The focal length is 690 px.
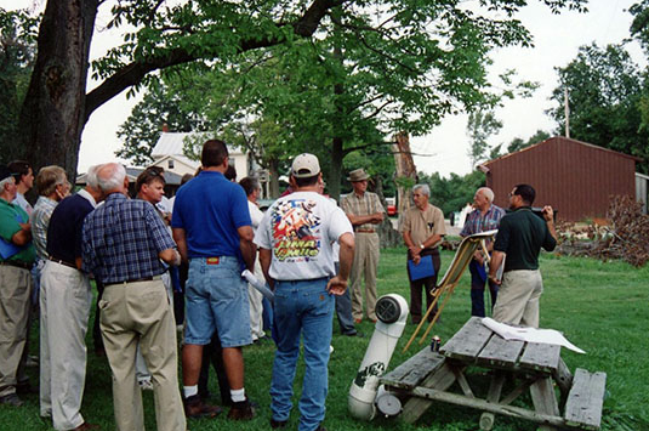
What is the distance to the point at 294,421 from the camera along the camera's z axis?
4.82 meters

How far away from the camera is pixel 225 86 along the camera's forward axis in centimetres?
1433

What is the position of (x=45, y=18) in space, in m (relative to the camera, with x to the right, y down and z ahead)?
(-2.80, -1.97, 6.84)

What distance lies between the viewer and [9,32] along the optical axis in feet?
26.7

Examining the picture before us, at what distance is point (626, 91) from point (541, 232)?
5207 centimetres

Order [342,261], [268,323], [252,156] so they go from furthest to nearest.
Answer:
[252,156], [268,323], [342,261]

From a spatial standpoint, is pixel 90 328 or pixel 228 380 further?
pixel 90 328

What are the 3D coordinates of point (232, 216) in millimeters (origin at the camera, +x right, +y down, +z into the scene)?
(-631, 6, 4742)

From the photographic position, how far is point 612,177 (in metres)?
34.2

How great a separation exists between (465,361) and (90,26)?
4996mm

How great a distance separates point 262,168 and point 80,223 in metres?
33.9

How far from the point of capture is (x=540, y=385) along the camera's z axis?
4.74 meters

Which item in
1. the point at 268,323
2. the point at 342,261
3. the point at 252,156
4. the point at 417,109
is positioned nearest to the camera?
the point at 342,261

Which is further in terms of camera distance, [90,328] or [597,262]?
[597,262]

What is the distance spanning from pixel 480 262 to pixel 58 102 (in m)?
4.78

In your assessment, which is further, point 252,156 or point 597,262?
point 252,156

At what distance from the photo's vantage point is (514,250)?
6.06m

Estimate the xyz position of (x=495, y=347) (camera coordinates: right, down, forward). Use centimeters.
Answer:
(124, 95, 506)

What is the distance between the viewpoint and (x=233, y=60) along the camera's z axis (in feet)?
23.6

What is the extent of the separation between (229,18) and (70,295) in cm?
390

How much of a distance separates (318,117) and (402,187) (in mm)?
6566

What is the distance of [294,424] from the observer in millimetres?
4784

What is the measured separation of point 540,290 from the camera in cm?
619
